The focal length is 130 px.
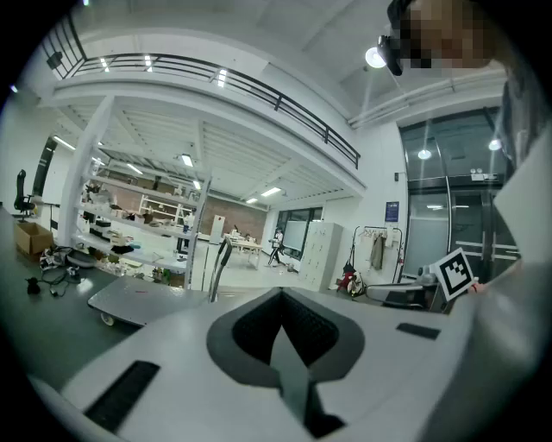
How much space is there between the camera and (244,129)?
1.65m

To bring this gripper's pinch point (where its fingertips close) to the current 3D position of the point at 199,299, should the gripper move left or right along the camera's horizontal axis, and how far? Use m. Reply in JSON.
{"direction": "left", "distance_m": 0.797}

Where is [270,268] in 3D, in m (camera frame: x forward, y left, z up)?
(4.507, 0.294, -1.604)

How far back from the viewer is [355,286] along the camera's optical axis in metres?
2.23

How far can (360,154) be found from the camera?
3172mm

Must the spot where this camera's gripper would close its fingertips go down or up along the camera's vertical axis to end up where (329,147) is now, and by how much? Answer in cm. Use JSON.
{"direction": "up", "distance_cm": 150.3}

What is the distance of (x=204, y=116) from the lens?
138.7cm

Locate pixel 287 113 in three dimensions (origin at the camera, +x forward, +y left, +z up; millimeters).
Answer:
(2124, -176, 2157)

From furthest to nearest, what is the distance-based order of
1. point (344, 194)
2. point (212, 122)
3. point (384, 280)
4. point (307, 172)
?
1. point (344, 194)
2. point (307, 172)
3. point (384, 280)
4. point (212, 122)

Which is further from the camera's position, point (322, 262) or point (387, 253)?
point (322, 262)

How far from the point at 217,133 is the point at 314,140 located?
183.2 cm

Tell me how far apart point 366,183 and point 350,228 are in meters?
1.26

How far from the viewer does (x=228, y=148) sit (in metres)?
2.58

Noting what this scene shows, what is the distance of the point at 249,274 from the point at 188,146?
12.202ft

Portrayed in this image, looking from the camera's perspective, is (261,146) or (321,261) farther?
(321,261)

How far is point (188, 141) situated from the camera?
7.800ft

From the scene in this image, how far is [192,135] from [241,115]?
1.48m

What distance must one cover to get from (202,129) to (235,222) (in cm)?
433.6

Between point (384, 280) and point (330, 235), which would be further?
point (330, 235)

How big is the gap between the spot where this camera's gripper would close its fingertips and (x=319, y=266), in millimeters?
3452

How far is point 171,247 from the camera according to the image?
11.617ft

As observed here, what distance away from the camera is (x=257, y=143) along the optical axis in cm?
232.5

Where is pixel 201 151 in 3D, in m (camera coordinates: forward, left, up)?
(2.555, 1.793, 1.666)

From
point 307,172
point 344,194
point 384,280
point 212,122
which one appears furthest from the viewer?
point 344,194

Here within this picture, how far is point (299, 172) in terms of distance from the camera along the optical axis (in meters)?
3.15

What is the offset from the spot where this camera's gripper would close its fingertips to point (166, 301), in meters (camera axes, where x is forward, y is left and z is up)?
(0.730, 1.008, -0.646)

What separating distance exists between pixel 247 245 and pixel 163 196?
2787 mm
